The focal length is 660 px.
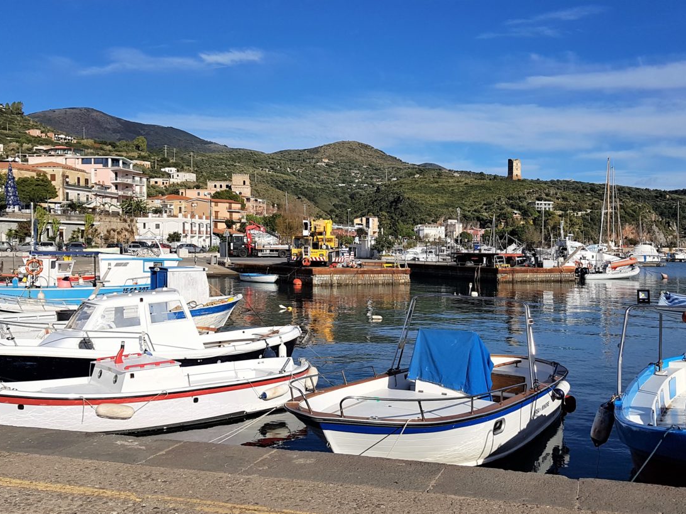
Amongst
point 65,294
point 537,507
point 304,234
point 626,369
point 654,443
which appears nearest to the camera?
point 537,507

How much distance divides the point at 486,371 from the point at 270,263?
56.9m

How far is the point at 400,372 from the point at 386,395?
80 centimetres

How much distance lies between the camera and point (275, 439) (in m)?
13.2

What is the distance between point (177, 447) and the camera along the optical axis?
692cm

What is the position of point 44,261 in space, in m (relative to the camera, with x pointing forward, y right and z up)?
(28.17, -12.21, -0.20)

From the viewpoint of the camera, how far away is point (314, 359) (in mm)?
21522

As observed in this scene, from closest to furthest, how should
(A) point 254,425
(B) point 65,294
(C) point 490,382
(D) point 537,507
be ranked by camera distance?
(D) point 537,507 < (C) point 490,382 < (A) point 254,425 < (B) point 65,294

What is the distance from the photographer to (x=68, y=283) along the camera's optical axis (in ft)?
91.9

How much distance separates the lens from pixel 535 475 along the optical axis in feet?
19.6

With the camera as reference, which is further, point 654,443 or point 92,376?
point 92,376

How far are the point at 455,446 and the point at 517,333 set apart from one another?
18715 mm

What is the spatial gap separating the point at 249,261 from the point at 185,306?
57.0 m

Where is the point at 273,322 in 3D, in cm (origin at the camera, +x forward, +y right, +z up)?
(3177, -329, -313)

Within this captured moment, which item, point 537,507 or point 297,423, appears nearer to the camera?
point 537,507

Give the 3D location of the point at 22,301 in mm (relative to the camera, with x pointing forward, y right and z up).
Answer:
(25445, -11820, -1671)

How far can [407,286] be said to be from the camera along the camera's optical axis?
186ft

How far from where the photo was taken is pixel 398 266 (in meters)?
62.9

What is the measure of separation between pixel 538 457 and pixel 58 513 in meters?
9.08

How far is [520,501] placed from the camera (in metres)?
5.29

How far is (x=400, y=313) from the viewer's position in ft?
120

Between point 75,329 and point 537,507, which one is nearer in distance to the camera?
point 537,507

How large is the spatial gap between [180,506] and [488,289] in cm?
5269
